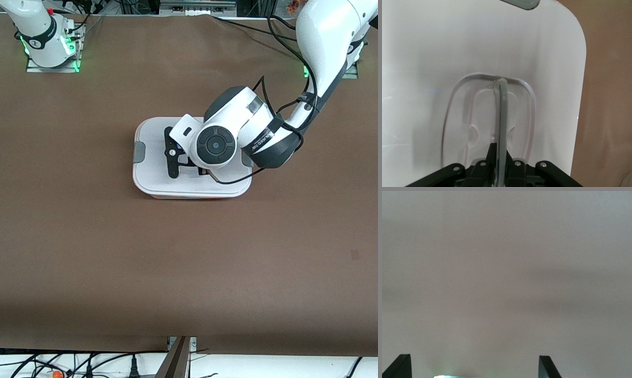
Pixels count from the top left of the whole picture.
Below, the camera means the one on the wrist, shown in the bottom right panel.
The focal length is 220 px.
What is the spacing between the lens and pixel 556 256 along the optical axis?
0.600 m

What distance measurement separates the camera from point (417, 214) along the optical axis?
527 millimetres

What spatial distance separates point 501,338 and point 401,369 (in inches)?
21.85

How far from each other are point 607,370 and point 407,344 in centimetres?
65.6

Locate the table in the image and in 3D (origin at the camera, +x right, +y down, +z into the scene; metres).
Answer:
(474, 372), at (-0.107, 0.289, 0.704)

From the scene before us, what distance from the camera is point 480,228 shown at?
0.555 metres

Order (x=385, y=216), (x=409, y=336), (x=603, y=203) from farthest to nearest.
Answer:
(x=409, y=336), (x=603, y=203), (x=385, y=216)

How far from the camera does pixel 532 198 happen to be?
0.543m

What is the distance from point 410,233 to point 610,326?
64.4 cm

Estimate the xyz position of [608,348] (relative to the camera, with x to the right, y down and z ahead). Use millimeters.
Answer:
(326, 205, 718)

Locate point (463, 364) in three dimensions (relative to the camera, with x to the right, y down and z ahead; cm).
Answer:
(-14.1, 25.9, 69.0)

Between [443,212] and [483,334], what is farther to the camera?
[483,334]

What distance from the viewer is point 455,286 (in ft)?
1.967

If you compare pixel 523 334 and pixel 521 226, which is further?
pixel 523 334

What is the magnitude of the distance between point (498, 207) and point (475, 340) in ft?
1.288

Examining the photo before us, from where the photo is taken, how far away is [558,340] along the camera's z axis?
27.20 inches

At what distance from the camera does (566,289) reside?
63.5 cm

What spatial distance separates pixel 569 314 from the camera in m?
0.664
